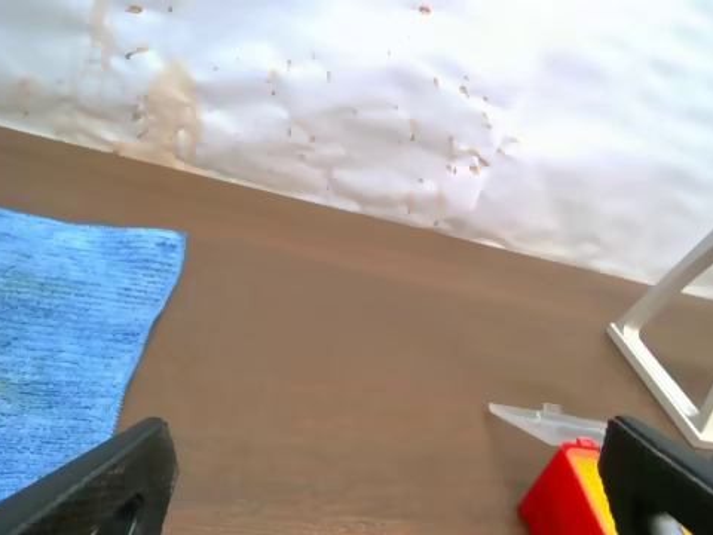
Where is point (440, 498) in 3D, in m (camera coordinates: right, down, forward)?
(0.052, 0.143, 0.294)

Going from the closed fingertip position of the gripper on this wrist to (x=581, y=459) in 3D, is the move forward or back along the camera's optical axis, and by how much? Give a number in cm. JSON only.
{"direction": "forward", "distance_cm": 17.2}

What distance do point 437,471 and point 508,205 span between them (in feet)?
1.399

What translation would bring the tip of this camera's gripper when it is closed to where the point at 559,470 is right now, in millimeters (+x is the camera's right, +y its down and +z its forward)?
(113, 81, 175)

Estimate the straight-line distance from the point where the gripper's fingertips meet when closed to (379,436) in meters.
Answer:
0.239

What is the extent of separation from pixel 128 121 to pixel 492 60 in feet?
1.378

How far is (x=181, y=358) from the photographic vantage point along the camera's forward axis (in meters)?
0.330

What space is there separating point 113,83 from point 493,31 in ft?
1.391

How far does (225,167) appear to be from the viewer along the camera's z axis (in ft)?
1.912

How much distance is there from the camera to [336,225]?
575 millimetres

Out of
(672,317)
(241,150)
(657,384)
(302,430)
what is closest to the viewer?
(302,430)

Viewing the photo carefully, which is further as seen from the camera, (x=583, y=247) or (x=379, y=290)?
(x=583, y=247)

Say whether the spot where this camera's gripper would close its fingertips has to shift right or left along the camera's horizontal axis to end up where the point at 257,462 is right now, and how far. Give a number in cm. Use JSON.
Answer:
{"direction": "left", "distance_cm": 6.1}

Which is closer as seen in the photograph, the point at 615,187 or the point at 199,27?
the point at 199,27

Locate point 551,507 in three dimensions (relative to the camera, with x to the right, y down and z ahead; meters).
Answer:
(0.113, 0.139, 0.272)

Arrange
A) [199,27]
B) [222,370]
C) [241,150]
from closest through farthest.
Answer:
[222,370] → [199,27] → [241,150]

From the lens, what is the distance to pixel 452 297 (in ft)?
1.670

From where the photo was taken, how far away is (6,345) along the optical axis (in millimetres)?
295

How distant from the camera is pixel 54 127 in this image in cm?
54.4

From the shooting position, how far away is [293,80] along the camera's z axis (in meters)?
0.545

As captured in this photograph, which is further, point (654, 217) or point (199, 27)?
point (654, 217)

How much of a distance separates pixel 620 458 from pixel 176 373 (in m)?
0.290

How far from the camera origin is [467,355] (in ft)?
1.408

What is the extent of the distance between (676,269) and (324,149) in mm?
410

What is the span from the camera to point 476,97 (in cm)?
57.2

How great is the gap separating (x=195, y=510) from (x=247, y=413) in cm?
6.9

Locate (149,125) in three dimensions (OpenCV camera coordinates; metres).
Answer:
(-0.234, -0.160, 0.553)
